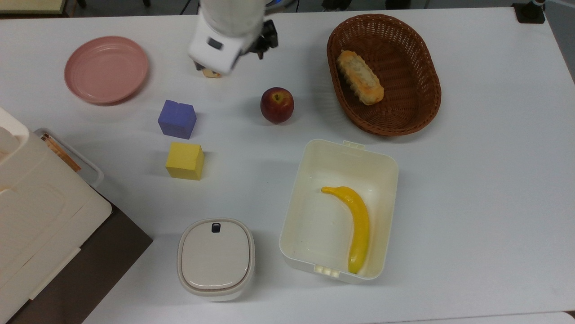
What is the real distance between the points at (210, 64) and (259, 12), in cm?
9.8
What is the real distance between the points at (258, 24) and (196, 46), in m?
0.092
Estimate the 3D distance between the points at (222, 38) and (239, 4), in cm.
8.9
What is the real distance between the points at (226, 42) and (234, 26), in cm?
3.1
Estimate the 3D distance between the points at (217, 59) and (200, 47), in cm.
2.8
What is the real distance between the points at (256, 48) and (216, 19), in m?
0.175
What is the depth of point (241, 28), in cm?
53.2
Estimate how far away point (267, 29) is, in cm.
66.8
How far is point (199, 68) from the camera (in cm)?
69.8
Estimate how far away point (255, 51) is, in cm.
70.0
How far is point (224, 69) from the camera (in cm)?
55.8
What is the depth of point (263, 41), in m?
0.717
